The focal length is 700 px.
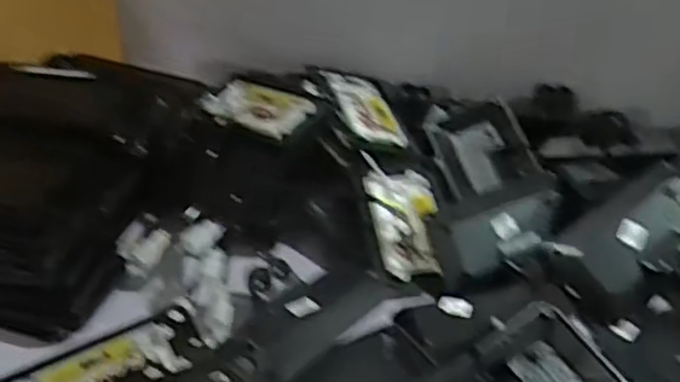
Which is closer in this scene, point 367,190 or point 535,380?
point 535,380

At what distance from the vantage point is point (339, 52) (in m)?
1.09

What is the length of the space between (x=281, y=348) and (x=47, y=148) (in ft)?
0.92

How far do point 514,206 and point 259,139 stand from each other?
0.875ft

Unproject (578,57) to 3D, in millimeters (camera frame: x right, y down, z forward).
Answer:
(330, -185, 965)

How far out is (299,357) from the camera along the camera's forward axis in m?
0.56

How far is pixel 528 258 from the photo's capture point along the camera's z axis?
627 mm

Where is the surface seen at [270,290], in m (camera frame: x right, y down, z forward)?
(-0.058, 0.083, 0.582)

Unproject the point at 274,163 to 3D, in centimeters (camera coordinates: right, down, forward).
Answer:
(-6.7, -2.8, 71.4)

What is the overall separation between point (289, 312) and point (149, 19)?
1.757 ft

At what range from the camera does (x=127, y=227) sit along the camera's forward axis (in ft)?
2.15

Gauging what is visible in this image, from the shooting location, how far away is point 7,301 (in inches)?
23.79

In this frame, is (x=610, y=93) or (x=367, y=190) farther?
(x=610, y=93)

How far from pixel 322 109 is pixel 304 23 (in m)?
0.38

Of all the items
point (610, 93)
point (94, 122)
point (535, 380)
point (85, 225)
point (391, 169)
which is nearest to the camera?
point (535, 380)

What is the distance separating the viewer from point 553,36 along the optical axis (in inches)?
38.68

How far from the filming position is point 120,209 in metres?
0.65

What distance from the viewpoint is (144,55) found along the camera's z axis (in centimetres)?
95.0

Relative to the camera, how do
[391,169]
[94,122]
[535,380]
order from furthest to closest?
[391,169], [94,122], [535,380]

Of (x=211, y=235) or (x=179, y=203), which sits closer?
(x=211, y=235)

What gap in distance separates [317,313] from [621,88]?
0.58m

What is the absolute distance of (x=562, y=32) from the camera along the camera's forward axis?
97.4 cm

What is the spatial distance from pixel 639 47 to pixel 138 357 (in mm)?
739
